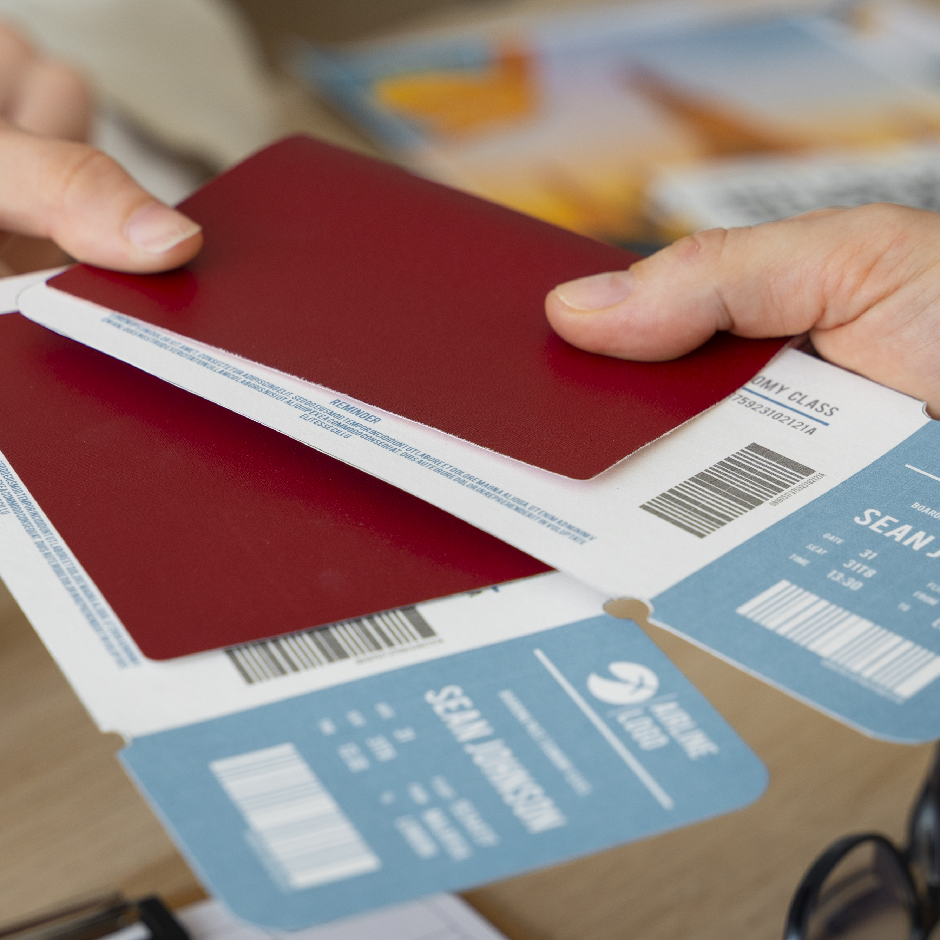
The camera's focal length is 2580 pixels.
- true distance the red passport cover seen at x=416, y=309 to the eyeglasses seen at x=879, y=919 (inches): 6
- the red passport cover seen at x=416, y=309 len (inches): 5
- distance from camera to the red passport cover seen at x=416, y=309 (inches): 19
